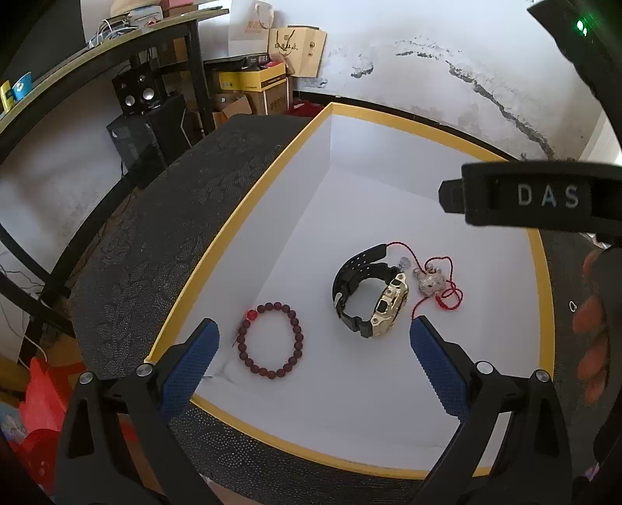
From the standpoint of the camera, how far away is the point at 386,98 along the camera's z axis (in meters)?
1.24

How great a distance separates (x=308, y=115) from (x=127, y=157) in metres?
1.01

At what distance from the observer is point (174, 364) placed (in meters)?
0.07

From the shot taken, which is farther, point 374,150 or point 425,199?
point 425,199

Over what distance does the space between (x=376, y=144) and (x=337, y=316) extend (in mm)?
208

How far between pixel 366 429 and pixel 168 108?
1.05 metres

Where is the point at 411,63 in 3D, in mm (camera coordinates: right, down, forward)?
(587, -1106, 980)

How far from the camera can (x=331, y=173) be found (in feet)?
1.07

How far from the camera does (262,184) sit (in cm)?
16.8

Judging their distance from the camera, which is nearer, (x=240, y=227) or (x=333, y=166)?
(x=240, y=227)

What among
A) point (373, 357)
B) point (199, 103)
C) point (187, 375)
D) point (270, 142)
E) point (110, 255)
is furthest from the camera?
point (199, 103)

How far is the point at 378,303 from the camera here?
17.9 centimetres

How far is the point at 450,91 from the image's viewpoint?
3.326 ft

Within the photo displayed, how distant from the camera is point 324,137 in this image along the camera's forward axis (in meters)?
0.26

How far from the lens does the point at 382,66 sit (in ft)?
3.51

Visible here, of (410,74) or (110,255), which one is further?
(410,74)

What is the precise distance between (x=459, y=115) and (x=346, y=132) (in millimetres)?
1405

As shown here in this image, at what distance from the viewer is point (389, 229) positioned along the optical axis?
27.2 cm

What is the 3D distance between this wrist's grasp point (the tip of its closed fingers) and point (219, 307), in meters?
0.07

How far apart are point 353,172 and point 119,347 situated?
37.6 cm

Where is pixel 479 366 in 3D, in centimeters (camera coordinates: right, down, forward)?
(5.9, 4.1, 6.2)

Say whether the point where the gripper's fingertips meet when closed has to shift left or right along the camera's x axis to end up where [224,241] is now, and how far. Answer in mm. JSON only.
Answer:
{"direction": "left", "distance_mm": 55}

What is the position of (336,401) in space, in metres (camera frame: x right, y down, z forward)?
(0.021, 0.127, 0.173)

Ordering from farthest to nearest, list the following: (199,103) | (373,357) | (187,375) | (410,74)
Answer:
(410,74) > (199,103) > (373,357) > (187,375)

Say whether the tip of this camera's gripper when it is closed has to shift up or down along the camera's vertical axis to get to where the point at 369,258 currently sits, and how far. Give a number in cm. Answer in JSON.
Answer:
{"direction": "up", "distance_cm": 2.9}

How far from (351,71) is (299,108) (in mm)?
432

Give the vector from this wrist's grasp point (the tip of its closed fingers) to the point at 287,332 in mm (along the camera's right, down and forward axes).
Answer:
(-22, 38, 76)
